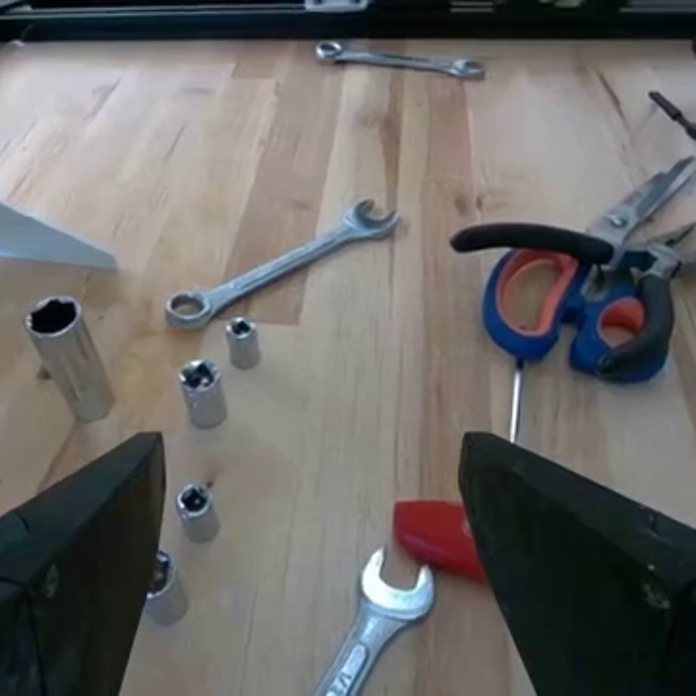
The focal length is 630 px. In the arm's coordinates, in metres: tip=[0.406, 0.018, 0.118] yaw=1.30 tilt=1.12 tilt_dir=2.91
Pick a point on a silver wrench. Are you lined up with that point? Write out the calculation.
Silver wrench: at (281, 261)
Going straight down, the gripper lands at: (330, 684)
Offset right in the image ~ -0.011 m
Offset up in the image ~ 0.198 m
Image right, in the arm's axes = (cos(yaw), sin(yaw)) = (cos(1.30), sin(1.30)) = (0.267, 0.964)
Image up, in the arm's axes = (-sin(yaw), cos(yaw)) = (-0.964, 0.267)
Move = offset right * image right + offset up * image up = -0.011 * (0.267, 0.964) + 0.198 * (-0.964, 0.267) = (-0.194, 0.042) m
Target = tip + move = (0.406, 0.018) + (-0.194, 0.042) = (0.212, 0.060) m
Distance to move = sqrt((-0.194)**2 + 0.042**2) = 0.198 m
Lined up (within 0.02 m)? 0.198 >= 0.02, so no
